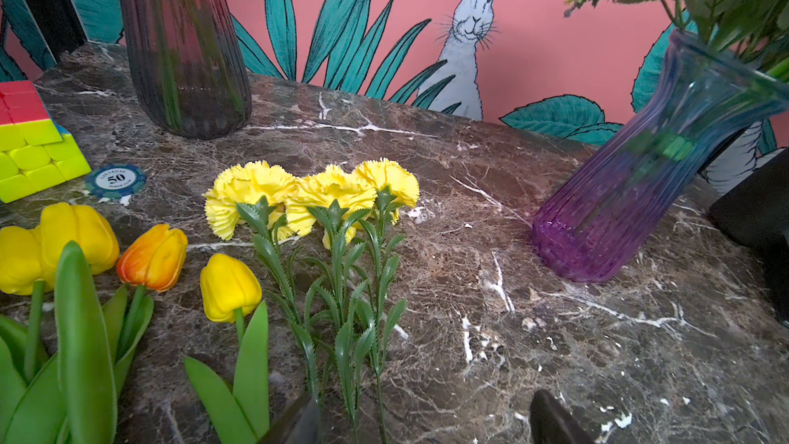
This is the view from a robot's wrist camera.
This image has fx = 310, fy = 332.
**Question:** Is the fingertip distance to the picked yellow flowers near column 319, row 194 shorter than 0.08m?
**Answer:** no

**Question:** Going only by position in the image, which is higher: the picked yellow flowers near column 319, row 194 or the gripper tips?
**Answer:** the picked yellow flowers near column 319, row 194

